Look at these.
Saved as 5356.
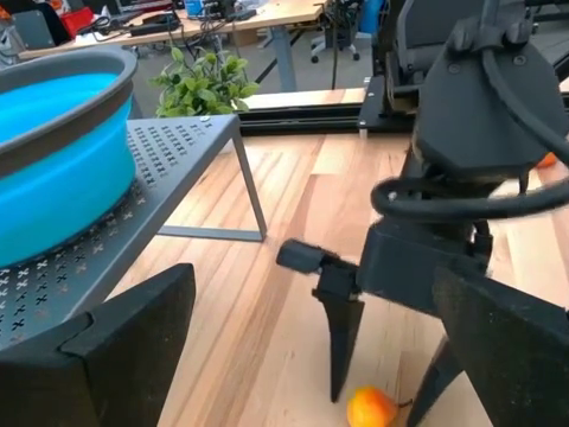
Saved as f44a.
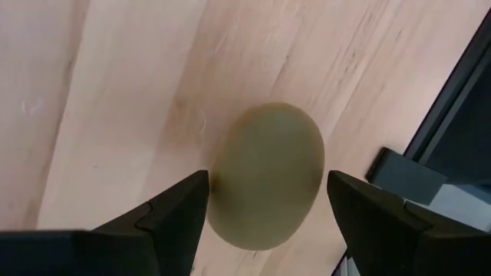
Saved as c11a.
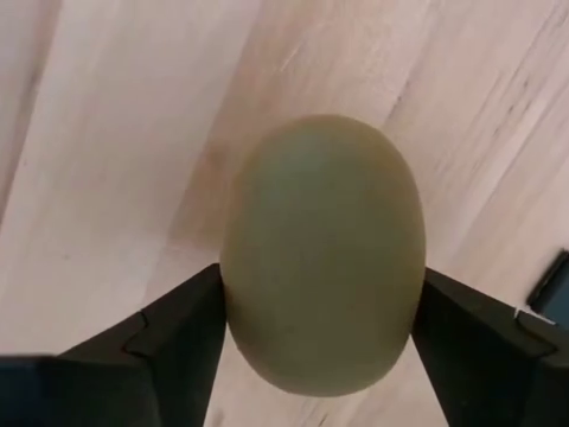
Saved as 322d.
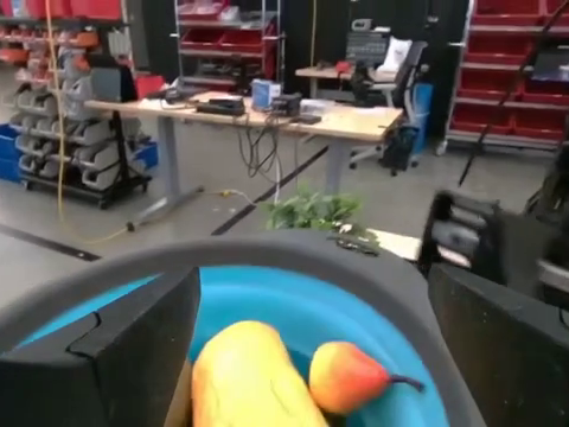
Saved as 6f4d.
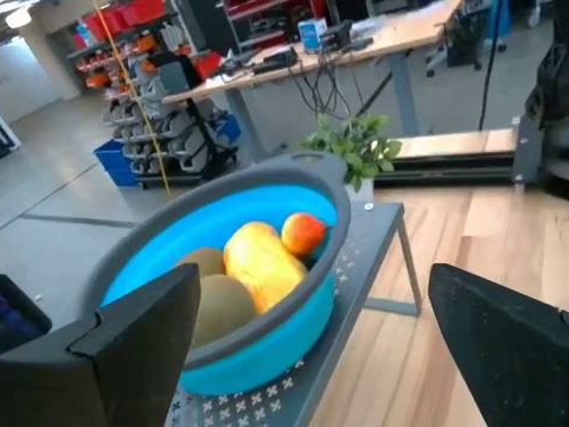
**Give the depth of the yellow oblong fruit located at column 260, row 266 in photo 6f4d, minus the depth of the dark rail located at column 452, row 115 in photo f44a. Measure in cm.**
10.6

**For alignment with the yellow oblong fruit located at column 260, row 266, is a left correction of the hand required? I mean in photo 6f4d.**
Yes.

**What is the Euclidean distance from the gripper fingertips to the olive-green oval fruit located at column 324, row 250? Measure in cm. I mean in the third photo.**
3.2

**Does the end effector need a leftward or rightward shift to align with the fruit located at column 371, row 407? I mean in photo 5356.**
right

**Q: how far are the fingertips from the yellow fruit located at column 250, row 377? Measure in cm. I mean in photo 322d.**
7.8

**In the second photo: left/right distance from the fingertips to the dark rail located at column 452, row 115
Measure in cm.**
12.6 right

